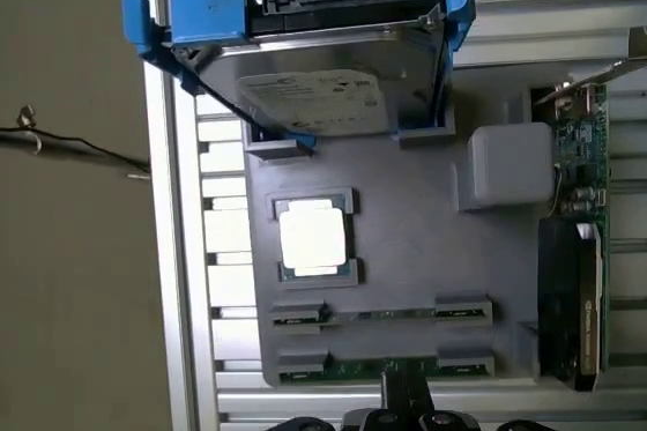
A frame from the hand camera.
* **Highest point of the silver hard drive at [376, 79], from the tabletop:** 156 mm
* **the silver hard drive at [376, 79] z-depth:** 195 mm
